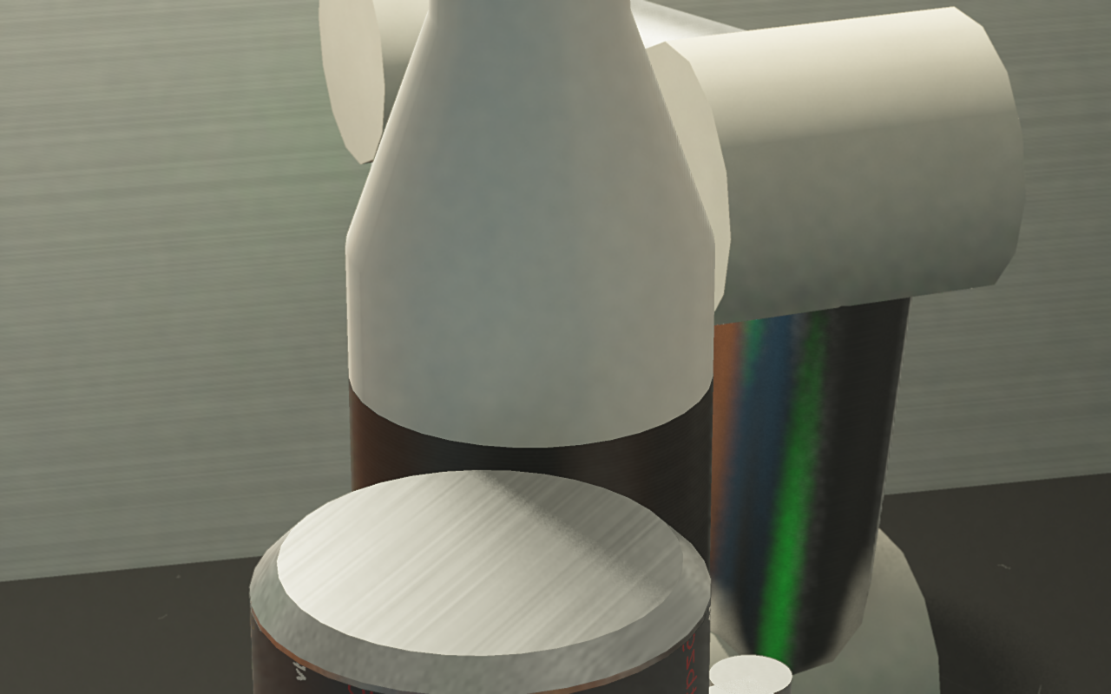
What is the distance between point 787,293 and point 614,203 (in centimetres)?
64.6

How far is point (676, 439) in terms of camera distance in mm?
561

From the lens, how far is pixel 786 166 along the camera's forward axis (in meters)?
1.160

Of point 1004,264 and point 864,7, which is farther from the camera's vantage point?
point 864,7

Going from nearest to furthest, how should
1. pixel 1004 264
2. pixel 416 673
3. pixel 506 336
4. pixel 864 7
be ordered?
pixel 416 673 → pixel 506 336 → pixel 1004 264 → pixel 864 7

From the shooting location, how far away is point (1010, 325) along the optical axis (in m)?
1.874

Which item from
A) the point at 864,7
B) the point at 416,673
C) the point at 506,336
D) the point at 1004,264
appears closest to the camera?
the point at 416,673

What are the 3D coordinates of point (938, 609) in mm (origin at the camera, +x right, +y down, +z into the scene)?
(195, 133, 1777)

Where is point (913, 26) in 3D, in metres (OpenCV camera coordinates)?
(0.123, -0.111, 1.205)

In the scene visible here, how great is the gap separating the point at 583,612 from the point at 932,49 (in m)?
0.734

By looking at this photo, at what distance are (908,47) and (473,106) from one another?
670 millimetres

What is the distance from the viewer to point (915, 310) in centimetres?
185.8

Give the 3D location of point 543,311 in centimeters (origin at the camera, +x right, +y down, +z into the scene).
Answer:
(-0.2, -0.5, 54.0)

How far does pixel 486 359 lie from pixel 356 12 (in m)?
0.995

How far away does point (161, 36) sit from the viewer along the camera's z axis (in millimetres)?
1709

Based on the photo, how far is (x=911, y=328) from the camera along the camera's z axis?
6.109ft

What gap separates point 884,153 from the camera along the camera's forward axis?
117.1 centimetres

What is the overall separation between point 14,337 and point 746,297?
66.7cm

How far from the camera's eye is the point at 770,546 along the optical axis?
1.264 metres

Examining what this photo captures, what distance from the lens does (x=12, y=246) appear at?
5.694 ft

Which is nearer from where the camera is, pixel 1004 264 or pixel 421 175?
pixel 421 175

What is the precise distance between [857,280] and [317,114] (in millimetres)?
602

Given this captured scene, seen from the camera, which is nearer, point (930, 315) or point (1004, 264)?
point (1004, 264)
